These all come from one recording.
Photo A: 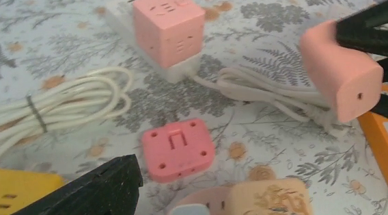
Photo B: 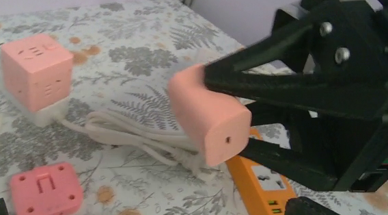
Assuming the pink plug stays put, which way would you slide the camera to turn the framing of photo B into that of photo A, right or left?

left

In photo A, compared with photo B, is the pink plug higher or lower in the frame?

higher

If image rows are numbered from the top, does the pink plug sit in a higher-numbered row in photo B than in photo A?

yes

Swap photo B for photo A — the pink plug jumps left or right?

right

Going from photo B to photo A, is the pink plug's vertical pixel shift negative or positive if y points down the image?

negative

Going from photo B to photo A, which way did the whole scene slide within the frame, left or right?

right

